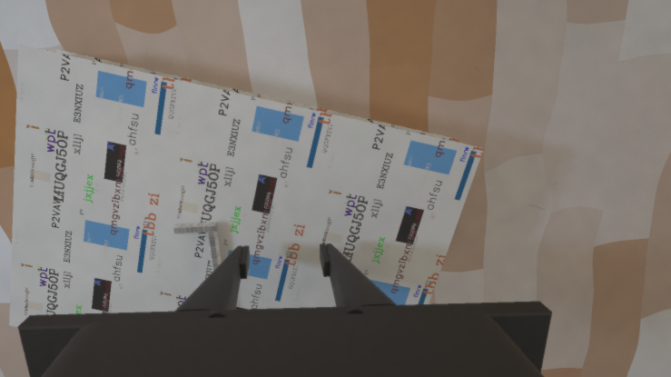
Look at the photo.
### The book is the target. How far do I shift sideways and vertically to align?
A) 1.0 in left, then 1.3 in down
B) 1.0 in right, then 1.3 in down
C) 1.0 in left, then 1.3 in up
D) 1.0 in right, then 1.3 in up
C

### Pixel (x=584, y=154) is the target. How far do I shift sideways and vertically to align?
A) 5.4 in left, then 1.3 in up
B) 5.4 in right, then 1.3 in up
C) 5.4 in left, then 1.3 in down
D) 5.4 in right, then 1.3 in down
B

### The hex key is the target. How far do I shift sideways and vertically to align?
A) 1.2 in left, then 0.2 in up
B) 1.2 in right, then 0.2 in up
A

